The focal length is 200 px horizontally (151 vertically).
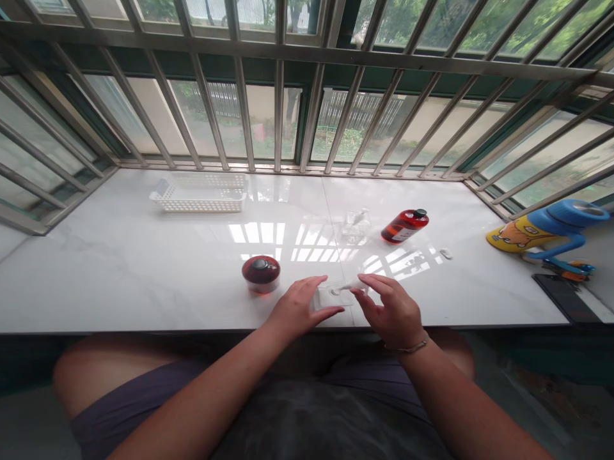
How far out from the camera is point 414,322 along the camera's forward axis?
31.0cm

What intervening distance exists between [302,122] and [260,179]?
0.970ft

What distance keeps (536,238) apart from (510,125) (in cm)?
50.4

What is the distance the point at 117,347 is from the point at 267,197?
775 mm

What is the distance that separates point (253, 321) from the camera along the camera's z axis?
415 millimetres

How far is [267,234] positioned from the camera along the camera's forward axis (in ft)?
4.174

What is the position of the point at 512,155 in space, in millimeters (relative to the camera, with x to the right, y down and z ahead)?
(755, -368, 786)

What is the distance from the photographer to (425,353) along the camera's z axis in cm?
31.0

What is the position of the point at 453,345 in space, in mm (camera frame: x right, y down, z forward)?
(387, 406, 565)

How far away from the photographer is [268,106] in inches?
241.15

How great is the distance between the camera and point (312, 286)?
38.9cm

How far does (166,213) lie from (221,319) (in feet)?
1.467

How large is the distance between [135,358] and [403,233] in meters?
0.721

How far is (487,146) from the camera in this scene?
76.3 centimetres

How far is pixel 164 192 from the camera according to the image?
22.51 inches

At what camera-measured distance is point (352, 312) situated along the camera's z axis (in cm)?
45.1

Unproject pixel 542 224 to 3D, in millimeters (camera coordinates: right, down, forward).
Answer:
(580, -18, 536)
